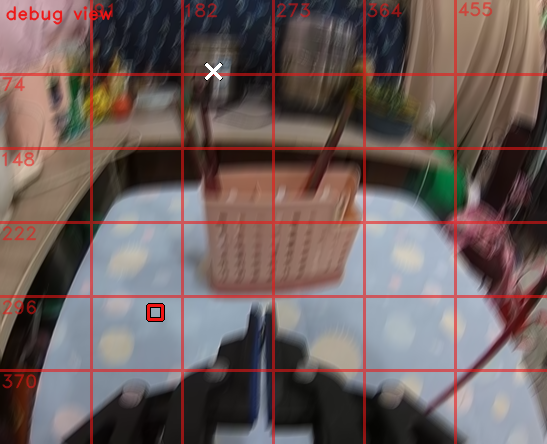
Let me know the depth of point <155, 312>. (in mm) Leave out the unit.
305
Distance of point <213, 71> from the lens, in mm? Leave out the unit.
824
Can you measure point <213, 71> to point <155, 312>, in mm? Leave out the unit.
817
